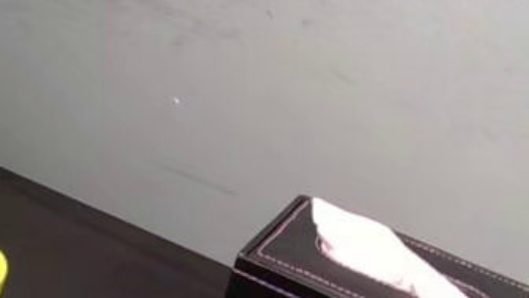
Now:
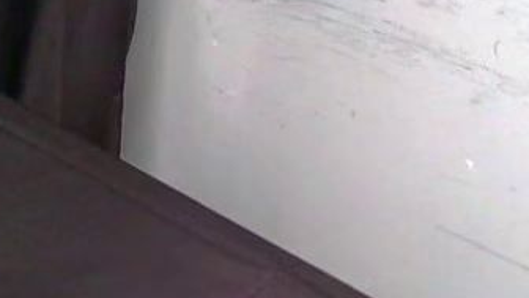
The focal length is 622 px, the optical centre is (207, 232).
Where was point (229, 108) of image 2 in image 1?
out of view
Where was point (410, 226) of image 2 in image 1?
[131, 163]
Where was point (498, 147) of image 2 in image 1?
[197, 84]
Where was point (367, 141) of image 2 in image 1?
[89, 84]
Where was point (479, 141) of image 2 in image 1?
[182, 79]
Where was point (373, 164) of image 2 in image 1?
[96, 107]
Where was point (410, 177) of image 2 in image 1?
[128, 117]
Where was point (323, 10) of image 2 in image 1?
out of view
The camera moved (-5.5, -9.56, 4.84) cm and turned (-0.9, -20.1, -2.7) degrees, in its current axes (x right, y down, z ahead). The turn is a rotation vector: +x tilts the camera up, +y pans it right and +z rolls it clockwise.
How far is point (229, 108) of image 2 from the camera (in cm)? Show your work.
In image 1: out of view, so can't triangulate
Depth ≈ 91.3 cm
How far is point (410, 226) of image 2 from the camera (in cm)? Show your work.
In image 1: (131, 163)
Lens distortion: small
With the camera's turn undone = (131, 163) rotated by (0.9, 20.1, 2.7) degrees = (356, 153)
Shift in y = 153 − 226 = -73 px
Pixels from centre = 153 − 232 = -79 px
Depth = (focal length × move down − pixels from centre × move ahead) / shift = (622 × (-9.56) − (-79) × 4.84) / (-73) = (-5946.32 − (-382.36)) / (-73) = -5563.96 / (-73) = 76.2 cm
